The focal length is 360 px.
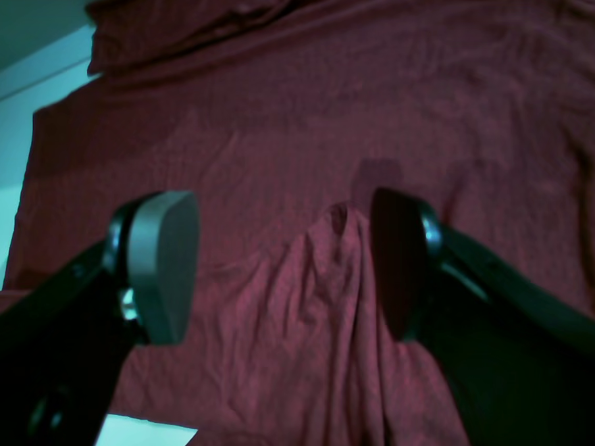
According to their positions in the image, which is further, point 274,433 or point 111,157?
point 111,157

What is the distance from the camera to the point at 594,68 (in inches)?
7.89

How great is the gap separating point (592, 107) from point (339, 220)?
0.484ft

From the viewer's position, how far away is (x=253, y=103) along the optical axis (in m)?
0.293

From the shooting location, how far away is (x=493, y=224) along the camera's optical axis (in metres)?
0.203

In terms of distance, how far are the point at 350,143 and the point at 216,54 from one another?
0.558ft

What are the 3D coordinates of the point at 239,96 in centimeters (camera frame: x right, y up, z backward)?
(-4.9, 10.7, -30.2)

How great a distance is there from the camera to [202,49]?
0.345 m

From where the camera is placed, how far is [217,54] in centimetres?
33.0

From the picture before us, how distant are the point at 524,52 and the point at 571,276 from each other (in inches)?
5.11

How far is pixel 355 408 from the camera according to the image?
21.8 centimetres

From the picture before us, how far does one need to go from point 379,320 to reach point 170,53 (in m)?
0.324

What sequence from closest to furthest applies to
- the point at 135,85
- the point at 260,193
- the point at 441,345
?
the point at 441,345, the point at 260,193, the point at 135,85

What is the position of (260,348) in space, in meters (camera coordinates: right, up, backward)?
(-0.027, -0.089, -0.255)

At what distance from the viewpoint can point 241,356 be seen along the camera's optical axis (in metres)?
0.261

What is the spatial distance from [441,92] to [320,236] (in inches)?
4.66

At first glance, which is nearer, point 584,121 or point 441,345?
point 441,345

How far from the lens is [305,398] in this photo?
0.233 metres

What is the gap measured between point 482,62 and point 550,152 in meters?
0.068

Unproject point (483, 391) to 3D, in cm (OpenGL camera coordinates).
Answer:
(3.5, -3.2, -7.1)

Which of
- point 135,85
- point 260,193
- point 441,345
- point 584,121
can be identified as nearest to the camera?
point 441,345

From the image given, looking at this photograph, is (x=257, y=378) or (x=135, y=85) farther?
(x=135, y=85)

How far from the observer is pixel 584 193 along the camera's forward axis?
0.190m
